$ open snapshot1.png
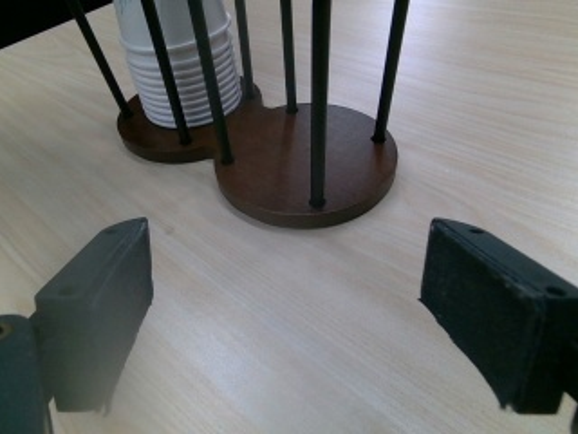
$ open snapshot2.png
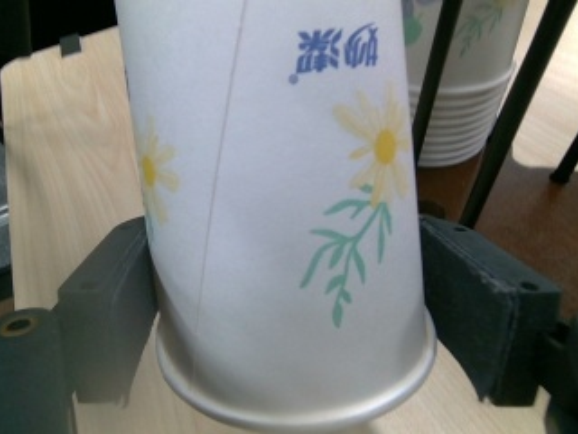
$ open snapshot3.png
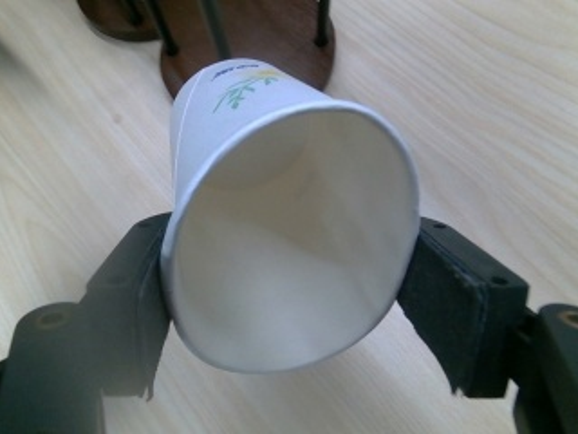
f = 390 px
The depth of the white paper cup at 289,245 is 133 mm.
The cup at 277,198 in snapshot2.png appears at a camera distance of 55 mm.
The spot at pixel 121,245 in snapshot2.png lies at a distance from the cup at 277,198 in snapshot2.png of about 36 mm.
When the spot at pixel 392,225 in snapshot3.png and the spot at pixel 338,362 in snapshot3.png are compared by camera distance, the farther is the spot at pixel 338,362 in snapshot3.png.
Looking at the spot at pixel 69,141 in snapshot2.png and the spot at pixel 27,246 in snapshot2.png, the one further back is the spot at pixel 69,141 in snapshot2.png.
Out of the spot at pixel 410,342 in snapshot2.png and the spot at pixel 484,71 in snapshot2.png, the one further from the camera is the spot at pixel 484,71 in snapshot2.png.
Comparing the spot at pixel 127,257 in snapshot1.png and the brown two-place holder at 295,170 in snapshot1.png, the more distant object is the brown two-place holder at 295,170 in snapshot1.png.
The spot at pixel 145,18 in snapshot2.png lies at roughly 55 mm from the camera.
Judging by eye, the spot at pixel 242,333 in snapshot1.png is 167 mm from the camera.
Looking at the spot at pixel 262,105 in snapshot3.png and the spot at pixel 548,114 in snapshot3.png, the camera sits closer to the spot at pixel 262,105 in snapshot3.png.
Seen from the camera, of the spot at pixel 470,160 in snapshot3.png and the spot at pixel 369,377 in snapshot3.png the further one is the spot at pixel 470,160 in snapshot3.png.
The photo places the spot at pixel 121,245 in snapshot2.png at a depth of 72 mm.
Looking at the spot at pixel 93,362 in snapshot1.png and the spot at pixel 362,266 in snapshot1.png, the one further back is the spot at pixel 362,266 in snapshot1.png.
